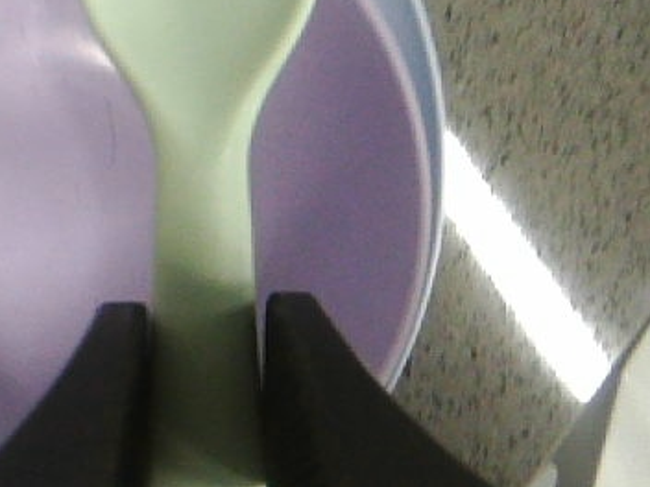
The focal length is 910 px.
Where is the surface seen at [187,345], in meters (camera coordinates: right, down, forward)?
(-0.016, 0.012, 0.109)

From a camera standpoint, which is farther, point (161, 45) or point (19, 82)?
point (19, 82)

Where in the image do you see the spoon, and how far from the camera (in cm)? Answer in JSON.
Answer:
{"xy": [198, 96], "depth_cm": 12.3}

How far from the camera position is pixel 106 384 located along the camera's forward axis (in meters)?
0.093

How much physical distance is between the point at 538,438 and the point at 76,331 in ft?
0.493

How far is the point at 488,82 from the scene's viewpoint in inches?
11.59

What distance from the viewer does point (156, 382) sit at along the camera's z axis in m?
0.107

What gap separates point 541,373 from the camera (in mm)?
295

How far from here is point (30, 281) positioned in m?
0.199

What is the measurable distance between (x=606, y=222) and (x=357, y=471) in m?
0.254

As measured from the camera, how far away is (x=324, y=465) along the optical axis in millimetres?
83

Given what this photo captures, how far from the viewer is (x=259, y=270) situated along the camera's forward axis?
0.216 metres

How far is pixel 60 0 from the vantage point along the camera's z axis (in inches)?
7.60

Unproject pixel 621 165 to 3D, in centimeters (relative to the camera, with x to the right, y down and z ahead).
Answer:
(9.9, -2.7, 32.5)

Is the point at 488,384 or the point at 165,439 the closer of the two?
the point at 165,439

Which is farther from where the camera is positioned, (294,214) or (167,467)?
(294,214)
